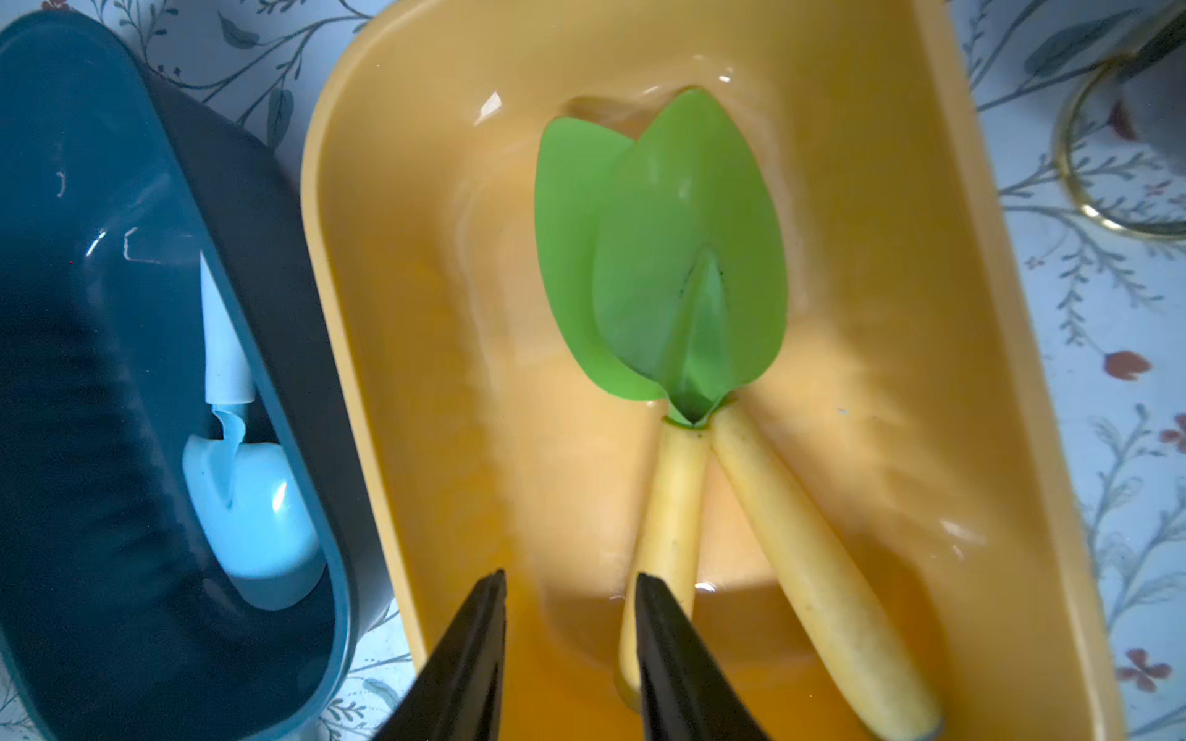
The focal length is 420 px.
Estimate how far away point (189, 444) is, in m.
0.190
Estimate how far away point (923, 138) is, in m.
0.094
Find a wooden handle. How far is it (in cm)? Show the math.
Position in the image: (879, 680)
Opposite edges: (787, 596), (850, 558)
Size in pixels = sqrt((850 - 787)^2 + (596 - 558)^2) = 74 px
True size ≈ 2.3 cm
Depth = focal length * true size / size in pixels = 420 * 2.3 / 74 = 13.1 cm
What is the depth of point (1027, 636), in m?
0.098
